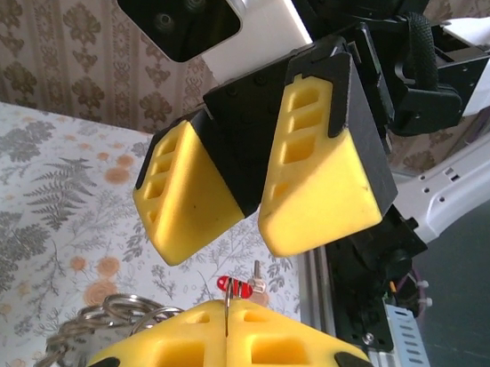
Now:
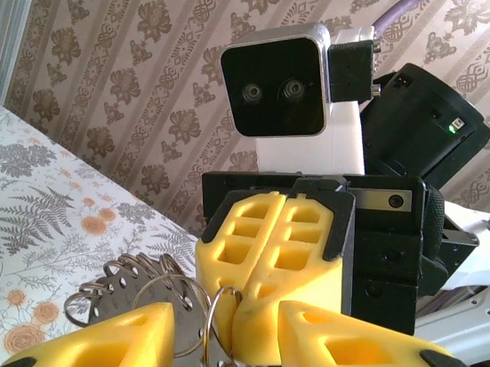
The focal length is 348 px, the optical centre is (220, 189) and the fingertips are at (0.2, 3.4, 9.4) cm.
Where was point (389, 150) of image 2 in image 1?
out of view
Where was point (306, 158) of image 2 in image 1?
[254, 50]
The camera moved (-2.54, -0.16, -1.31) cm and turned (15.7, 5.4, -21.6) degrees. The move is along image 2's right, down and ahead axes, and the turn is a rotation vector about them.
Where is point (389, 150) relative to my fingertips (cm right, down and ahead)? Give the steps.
Match in image 1: out of view, so can't triangulate
Estimated depth ≈ 20.4 cm
Right of the camera = (x - centre x) * depth / focal length = (389 - 220) * 20.4 / 348 = 9.9 cm
Down from the camera = (y - centre y) * depth / focal length = (150 - 189) * 20.4 / 348 = -2.3 cm
Offset = (right, down, depth) - fingertips = (9.9, -2.3, 20.4) - (0.2, 3.4, 9.4) = (9.7, -5.7, 11.0) cm
Would closing now pinch that exact spot? no
